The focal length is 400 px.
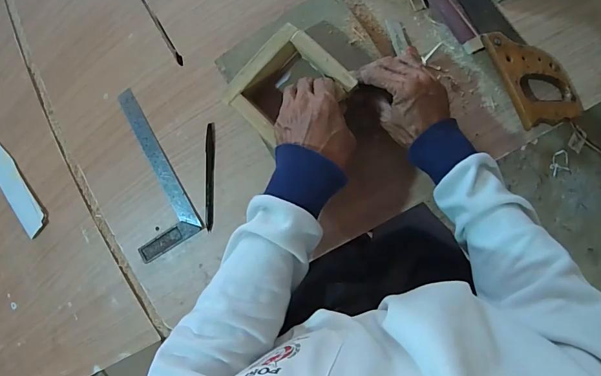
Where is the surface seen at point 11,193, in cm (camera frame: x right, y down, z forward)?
(-55.4, -1.3, 62.1)

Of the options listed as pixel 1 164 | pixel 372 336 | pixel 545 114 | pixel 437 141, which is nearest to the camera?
pixel 372 336

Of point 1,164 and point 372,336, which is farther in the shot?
point 1,164

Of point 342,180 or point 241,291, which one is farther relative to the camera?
point 342,180

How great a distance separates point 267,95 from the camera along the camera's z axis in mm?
498

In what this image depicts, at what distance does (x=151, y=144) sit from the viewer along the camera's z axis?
0.572m

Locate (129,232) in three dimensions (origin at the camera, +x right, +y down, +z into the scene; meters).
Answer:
(-0.269, 0.064, 0.585)

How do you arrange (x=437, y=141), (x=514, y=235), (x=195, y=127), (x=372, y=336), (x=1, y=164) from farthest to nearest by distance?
(x=1, y=164), (x=195, y=127), (x=437, y=141), (x=514, y=235), (x=372, y=336)

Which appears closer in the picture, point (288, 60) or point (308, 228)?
point (308, 228)

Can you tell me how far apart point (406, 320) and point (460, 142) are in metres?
0.209

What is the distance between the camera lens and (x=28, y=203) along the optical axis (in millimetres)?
608

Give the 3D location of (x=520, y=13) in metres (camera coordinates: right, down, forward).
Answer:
(0.317, -0.268, 0.478)

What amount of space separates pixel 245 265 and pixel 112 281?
1.224 feet

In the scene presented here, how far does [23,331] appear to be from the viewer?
0.640m

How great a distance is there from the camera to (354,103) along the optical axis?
47.9 cm

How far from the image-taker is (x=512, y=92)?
1.498ft

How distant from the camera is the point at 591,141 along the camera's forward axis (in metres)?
1.169

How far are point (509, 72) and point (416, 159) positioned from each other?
0.198 meters

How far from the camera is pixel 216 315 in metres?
0.333

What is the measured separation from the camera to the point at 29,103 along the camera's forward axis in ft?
2.001

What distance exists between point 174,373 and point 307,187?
20.7 cm

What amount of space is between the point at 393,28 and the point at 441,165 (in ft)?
0.736

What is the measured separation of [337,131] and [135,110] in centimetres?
35.0
